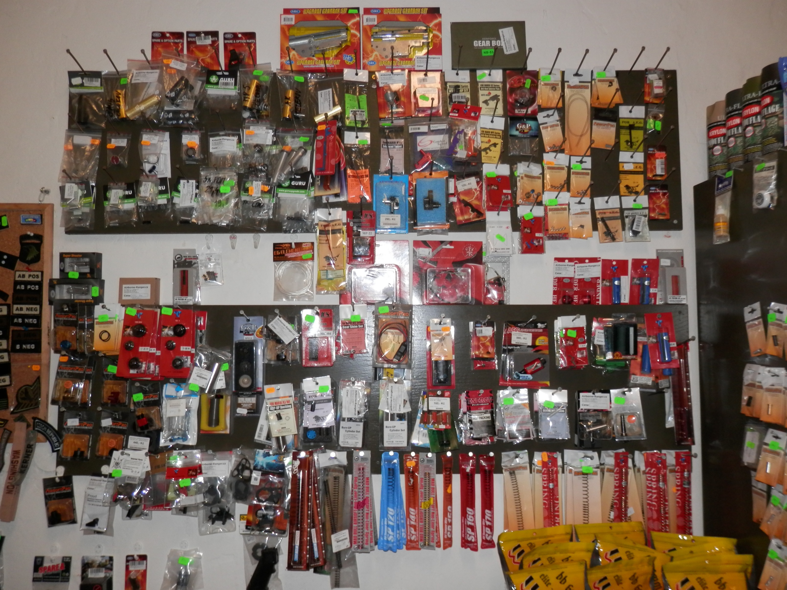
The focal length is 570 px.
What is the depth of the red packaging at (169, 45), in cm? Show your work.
Edge pixels: (151, 46), (184, 46)
Actual size ≈ 8.3 cm
Apparent size = 184 − 151 = 33 px
Distance = focal length × actual size / apparent size = 570 × 8.3 / 33 = 143.4 cm
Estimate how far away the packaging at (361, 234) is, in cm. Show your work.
Edge pixels: (362, 210), (362, 264)
Actual size ≈ 12.9 cm
Apparent size = 264 − 210 = 54 px
Distance = focal length × actual size / apparent size = 570 × 12.9 / 54 = 136.2 cm
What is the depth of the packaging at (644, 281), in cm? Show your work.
Edge pixels: (645, 258), (643, 303)
Actual size ≈ 11.1 cm
Apparent size = √((645 − 643)² + (303 − 258)²) = 45 px
Distance = focal length × actual size / apparent size = 570 × 11.1 / 45 = 140.6 cm
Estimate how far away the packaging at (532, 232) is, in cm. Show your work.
Edge pixels: (530, 205), (531, 253)
Actual size ≈ 11.5 cm
Apparent size = √((531 − 530)² + (253 − 205)²) = 48 px
Distance = focal length × actual size / apparent size = 570 × 11.5 / 48 = 136.6 cm
